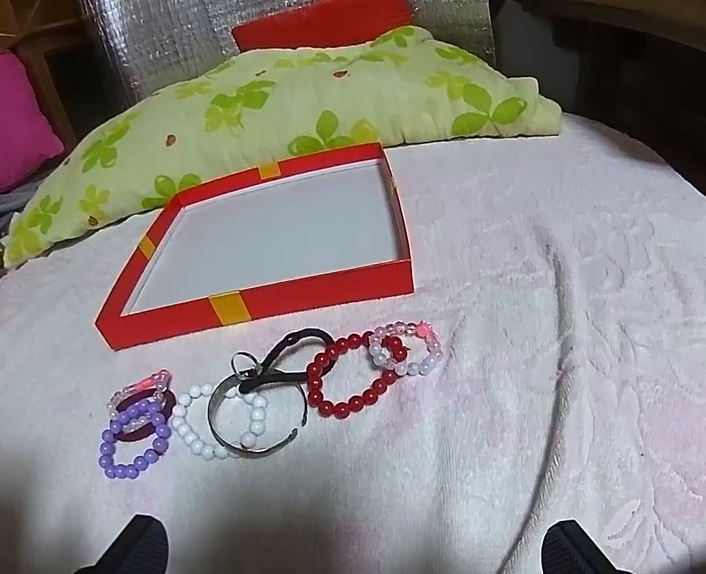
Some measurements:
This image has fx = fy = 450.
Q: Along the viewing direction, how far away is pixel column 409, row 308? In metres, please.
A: 0.320 m.
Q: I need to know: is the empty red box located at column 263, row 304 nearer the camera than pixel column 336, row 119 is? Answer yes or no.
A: Yes.
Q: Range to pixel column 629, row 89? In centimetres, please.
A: 93.0 cm.
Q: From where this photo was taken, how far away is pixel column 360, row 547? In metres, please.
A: 0.199 m.
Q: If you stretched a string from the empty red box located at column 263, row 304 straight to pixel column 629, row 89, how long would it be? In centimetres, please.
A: 111.9 cm.
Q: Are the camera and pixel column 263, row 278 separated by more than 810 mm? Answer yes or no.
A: No.
